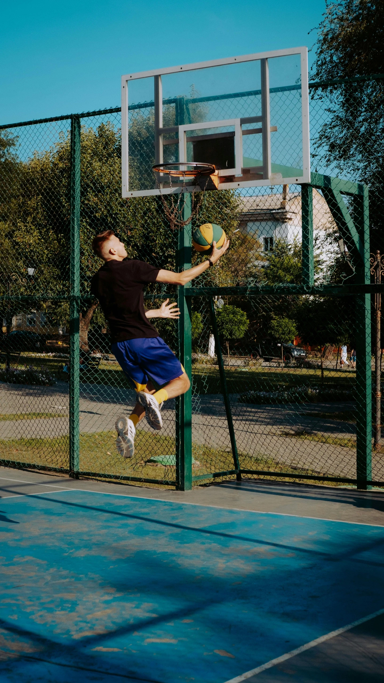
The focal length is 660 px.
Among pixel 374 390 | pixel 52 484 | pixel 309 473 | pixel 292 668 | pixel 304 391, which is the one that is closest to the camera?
pixel 292 668

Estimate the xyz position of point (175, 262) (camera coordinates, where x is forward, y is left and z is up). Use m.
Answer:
(9.09, 0.23, 1.08)

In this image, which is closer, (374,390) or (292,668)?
(292,668)

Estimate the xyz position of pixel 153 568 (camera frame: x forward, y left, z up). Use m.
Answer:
(4.94, 0.29, -1.69)

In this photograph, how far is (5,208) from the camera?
1464 cm

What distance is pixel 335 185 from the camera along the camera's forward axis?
725 centimetres

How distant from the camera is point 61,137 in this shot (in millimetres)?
13516

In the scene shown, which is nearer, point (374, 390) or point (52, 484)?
point (52, 484)

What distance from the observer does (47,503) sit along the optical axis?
708 centimetres

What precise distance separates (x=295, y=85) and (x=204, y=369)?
10.7 meters

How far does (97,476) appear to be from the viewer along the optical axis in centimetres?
845

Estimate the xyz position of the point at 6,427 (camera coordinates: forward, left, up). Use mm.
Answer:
(13836, 3893, -1800)

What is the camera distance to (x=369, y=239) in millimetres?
7672

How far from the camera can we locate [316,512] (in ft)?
21.8

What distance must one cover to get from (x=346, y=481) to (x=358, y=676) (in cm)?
427

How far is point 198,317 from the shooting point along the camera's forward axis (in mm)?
17250

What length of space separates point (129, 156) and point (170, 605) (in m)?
5.14

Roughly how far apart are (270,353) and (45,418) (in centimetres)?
1582

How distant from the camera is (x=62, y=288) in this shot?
1122cm

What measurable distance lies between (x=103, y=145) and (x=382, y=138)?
17.4 feet

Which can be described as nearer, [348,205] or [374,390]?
[348,205]

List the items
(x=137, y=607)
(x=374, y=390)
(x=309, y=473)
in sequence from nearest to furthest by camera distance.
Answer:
(x=137, y=607) → (x=309, y=473) → (x=374, y=390)

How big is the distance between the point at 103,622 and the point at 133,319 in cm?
256
